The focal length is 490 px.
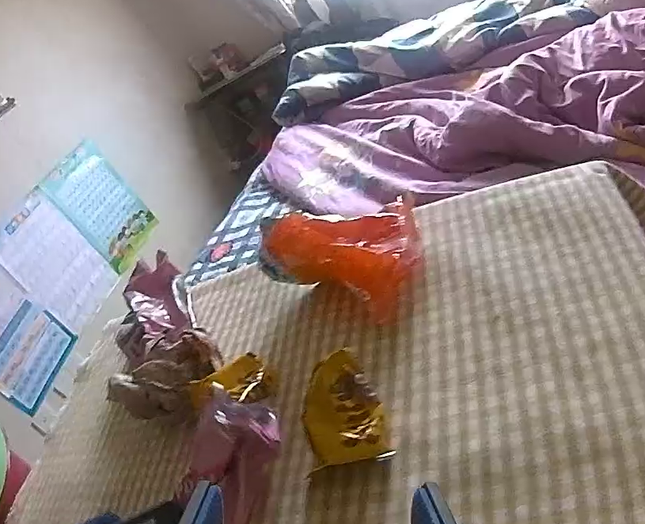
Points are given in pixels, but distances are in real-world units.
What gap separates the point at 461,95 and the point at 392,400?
1.220 metres

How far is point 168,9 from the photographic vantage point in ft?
8.947

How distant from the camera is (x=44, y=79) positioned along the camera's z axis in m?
1.932

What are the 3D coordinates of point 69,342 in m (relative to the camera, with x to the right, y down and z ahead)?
(-1.024, 0.281, 1.762)

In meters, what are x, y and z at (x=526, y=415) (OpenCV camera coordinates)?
(0.097, 0.068, 0.206)

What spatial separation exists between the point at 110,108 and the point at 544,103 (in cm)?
207.9

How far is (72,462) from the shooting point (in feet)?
1.187

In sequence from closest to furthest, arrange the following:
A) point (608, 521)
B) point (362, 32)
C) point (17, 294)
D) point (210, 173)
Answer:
point (608, 521) → point (17, 294) → point (362, 32) → point (210, 173)

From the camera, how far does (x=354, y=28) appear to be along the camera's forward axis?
250.2 centimetres

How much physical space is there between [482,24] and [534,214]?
136.3cm

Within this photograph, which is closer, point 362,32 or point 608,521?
point 608,521

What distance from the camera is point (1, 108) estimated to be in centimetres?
171.2

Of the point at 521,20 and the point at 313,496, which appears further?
the point at 521,20

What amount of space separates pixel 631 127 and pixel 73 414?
97.9 centimetres

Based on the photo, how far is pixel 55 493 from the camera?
34.1cm

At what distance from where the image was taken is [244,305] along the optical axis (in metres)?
0.409

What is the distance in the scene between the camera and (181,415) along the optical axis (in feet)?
1.103

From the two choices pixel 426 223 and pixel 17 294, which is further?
pixel 17 294

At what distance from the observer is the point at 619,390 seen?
19.0 cm

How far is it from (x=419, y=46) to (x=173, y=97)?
5.656ft

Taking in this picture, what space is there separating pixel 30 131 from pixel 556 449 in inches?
88.50

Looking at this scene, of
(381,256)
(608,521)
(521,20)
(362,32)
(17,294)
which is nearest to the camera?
(608,521)

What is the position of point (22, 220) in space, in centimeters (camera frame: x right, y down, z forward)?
(-120.0, -23.3, 171.1)
